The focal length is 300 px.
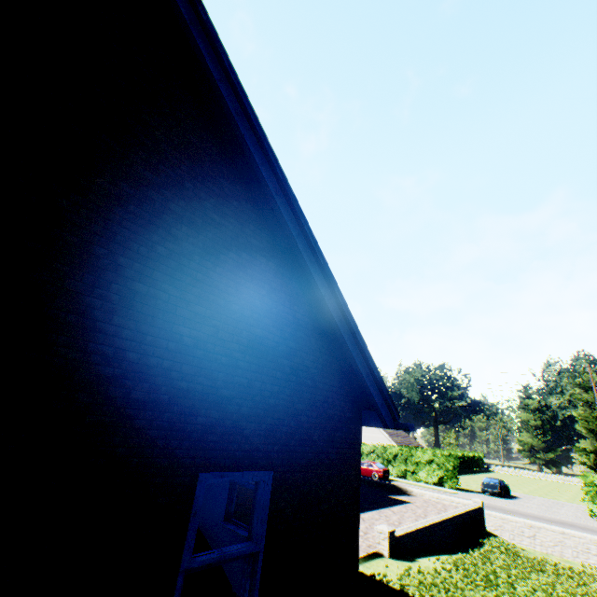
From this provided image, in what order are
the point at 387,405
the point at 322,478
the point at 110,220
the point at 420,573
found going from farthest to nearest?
the point at 420,573
the point at 387,405
the point at 322,478
the point at 110,220

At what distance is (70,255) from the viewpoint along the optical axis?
8.49ft

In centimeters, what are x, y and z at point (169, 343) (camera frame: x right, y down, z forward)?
(-133, 47, 308)

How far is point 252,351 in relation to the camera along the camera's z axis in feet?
12.6

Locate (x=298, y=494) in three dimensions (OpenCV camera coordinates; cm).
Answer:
(1, 261, 397)

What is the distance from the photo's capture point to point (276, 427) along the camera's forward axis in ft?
12.8

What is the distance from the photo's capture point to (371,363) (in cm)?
483

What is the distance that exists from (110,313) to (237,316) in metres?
1.42

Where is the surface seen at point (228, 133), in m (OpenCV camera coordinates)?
(-0.96, -2.25, 4.07)

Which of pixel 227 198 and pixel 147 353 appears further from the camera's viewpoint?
pixel 227 198

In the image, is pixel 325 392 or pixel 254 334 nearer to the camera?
pixel 254 334

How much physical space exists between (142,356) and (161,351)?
0.63 ft

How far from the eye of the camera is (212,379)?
336 centimetres

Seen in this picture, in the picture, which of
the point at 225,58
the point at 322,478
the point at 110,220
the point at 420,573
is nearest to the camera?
the point at 110,220

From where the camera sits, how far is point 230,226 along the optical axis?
398 centimetres

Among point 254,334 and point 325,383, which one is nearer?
point 254,334

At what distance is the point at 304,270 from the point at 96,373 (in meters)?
2.91

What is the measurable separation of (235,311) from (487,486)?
3877cm

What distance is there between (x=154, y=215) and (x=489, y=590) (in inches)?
416

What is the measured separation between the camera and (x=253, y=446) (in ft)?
11.8

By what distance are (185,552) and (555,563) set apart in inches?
720

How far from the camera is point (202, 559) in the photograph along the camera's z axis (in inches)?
115

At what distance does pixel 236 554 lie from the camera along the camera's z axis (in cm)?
317
